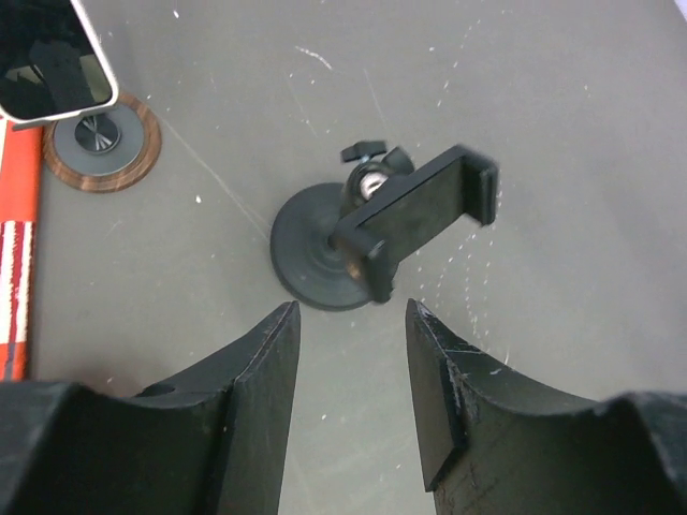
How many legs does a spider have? Eight legs.
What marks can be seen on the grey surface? It has scattered pale specks, scratches and some dotted lines.
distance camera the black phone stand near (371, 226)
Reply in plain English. The distance between the camera and the black phone stand near (371, 226) comes out to 17 centimetres.
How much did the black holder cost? The photo can't show its price.
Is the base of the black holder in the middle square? No, the base of the black holder is round.
